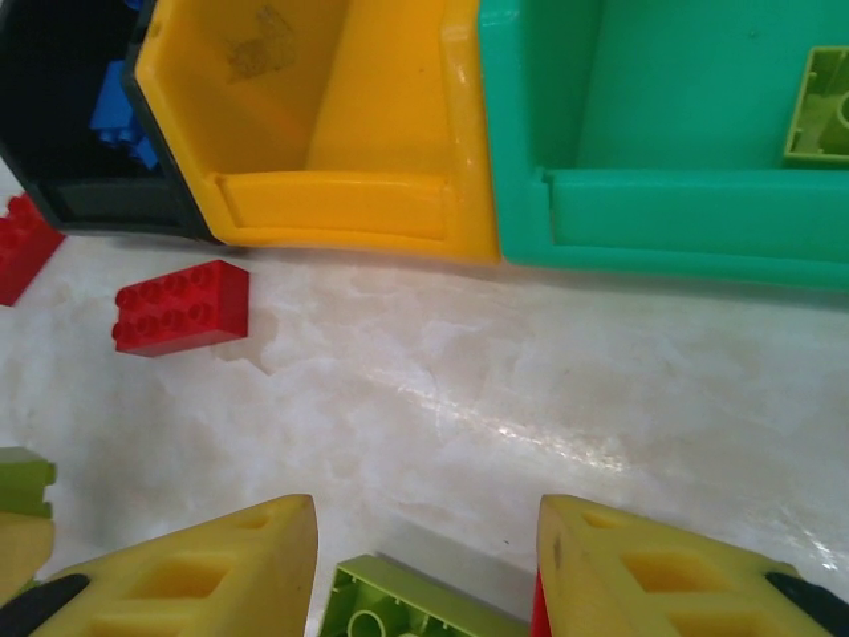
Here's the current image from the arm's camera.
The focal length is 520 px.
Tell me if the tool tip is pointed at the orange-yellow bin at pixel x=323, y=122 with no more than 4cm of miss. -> no
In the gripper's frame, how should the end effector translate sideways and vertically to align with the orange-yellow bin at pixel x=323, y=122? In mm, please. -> left 46mm, then up 52mm
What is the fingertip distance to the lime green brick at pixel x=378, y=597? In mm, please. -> 89mm
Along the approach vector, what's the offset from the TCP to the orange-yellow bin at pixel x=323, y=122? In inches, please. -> 7.3in
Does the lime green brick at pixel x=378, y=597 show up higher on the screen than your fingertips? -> no
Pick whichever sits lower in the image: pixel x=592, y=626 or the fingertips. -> pixel x=592, y=626
